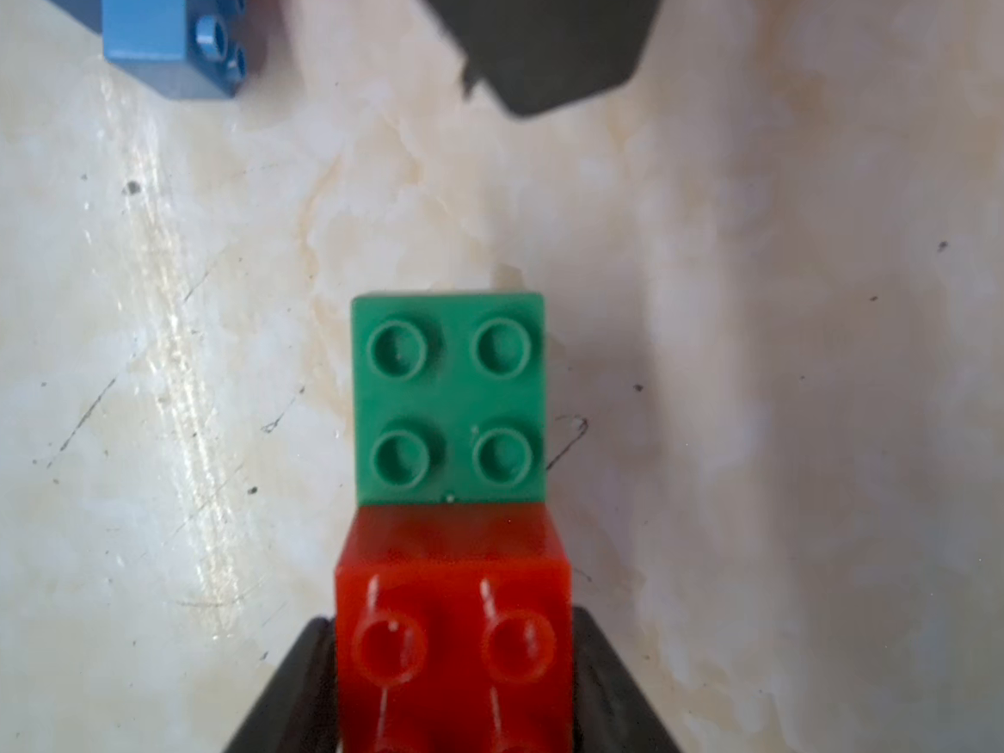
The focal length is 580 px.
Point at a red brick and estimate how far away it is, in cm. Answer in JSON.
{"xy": [451, 678], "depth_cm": 8.4}
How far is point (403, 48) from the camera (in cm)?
16.7
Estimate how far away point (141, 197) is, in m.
0.17
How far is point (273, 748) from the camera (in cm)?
6.7
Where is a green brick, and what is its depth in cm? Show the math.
Pixel: (446, 405)
Edge pixels: (353, 401), (546, 397)
Apparent size = √((546 - 353)² + (401 - 397)²) = 193 px
Physical size ≈ 3.3 cm
Distance from the camera = focal length · physical size / apparent size = 580 · 3.3 / 193 = 9.9 cm
